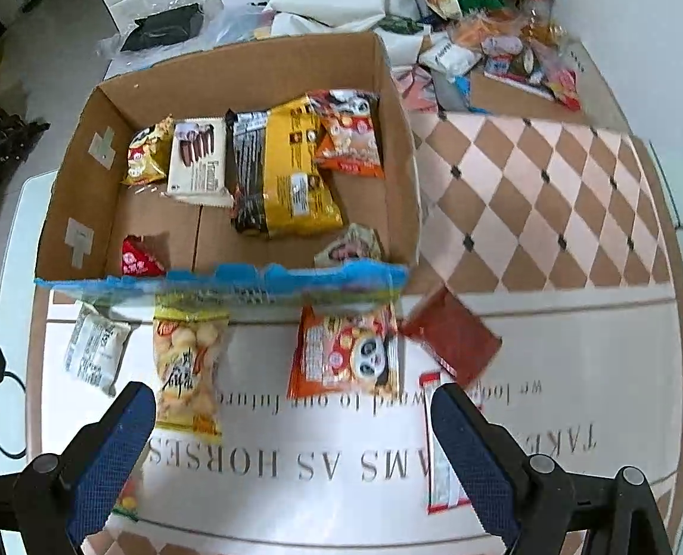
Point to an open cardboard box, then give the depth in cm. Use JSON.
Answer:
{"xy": [68, 190], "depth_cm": 29.3}

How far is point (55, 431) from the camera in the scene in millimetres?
305

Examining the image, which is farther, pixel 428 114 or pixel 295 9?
pixel 295 9

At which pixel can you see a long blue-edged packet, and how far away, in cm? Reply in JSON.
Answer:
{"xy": [223, 282], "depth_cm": 23.7}

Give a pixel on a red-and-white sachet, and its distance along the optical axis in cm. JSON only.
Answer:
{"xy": [441, 470], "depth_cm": 29.2}

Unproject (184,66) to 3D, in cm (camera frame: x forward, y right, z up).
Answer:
(31.6, -15.7, 22.4)

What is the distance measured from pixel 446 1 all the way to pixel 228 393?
89.3 centimetres

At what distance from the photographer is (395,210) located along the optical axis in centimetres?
31.1

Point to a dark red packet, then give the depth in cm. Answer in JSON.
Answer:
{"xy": [453, 336], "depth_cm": 31.9}

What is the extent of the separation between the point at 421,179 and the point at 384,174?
0.043 metres

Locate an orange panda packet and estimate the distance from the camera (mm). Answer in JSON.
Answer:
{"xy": [345, 357], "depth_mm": 294}

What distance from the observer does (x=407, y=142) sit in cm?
25.8

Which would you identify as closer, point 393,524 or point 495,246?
point 393,524

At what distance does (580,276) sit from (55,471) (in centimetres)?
42.9

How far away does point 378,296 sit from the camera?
298mm

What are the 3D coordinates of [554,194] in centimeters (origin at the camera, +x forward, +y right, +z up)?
(36.2, 24.5, 9.4)

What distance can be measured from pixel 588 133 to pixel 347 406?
17.93 inches

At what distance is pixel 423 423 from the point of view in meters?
0.305

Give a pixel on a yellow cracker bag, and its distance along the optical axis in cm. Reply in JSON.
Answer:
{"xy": [188, 369], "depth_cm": 29.6}

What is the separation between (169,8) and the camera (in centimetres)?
86.3

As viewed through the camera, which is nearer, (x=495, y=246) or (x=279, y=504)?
(x=279, y=504)

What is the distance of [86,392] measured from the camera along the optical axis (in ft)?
1.043

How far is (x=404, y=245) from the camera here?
0.275 metres
